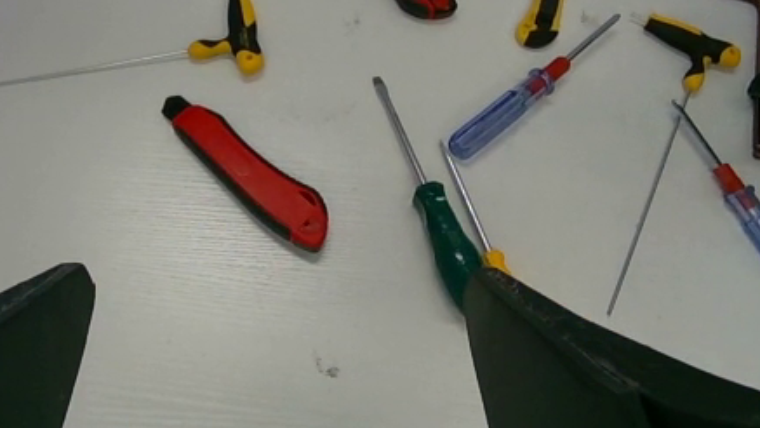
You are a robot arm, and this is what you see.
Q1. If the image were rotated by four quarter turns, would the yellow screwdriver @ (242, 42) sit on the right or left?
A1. left

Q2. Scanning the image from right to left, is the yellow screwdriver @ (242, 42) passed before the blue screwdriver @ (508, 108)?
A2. no

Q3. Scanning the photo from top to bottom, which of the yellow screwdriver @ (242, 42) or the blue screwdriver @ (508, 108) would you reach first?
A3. the yellow screwdriver

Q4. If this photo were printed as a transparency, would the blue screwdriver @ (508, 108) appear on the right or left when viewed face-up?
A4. right

